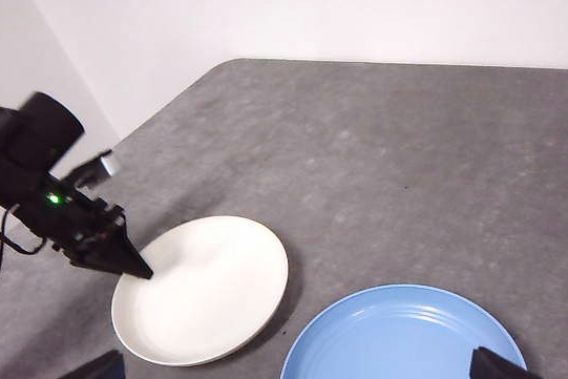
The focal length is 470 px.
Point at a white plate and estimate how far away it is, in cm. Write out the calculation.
Location: (215, 289)
Endpoints: (116, 333), (284, 249)
Apparent size = √((284 - 116)² + (333 - 249)²) = 188 px
Real size ≈ 20.2 cm
Depth = focal length × real size / apparent size = 470 × 20.2 / 188 = 50.5 cm
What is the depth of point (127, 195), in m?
0.756
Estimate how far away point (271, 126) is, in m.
0.780
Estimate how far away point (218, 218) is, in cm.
60.1
